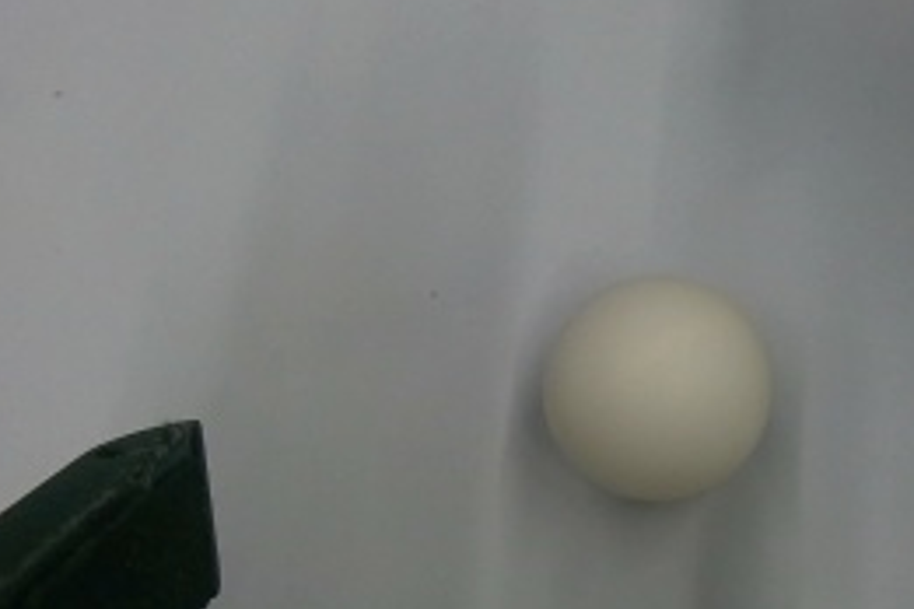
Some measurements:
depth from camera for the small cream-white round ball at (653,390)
Somewhere near 12.4 cm.

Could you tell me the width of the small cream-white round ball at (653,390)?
Roughly 4.0 cm.

